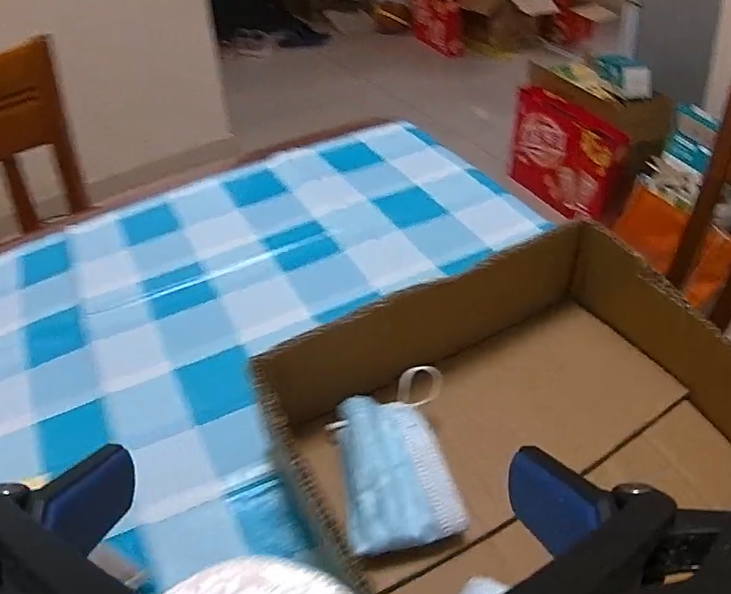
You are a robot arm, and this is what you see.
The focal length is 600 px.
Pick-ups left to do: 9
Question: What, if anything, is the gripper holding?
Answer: Nothing

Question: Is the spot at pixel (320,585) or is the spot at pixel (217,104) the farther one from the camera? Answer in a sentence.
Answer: Seen from the camera, of the spot at pixel (320,585) and the spot at pixel (217,104) the further one is the spot at pixel (217,104).

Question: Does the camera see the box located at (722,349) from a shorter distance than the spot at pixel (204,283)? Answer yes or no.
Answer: yes

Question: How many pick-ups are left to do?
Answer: 9 pick-ups

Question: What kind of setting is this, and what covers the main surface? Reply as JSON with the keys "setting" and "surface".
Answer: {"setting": "indoor room", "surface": "table with a blue and white checked tablecloth"}

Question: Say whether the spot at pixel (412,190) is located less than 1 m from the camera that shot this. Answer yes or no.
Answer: yes

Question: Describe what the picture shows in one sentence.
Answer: A gripper's two jaws are over a table with a blue and white checked cloth, where an open cardboard box holds a light blue face mask, with more boxes and bags on the floor behind.

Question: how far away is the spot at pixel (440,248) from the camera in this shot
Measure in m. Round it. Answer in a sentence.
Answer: The estimated depth of the spot at pixel (440,248) from the camera is 0.51 m.

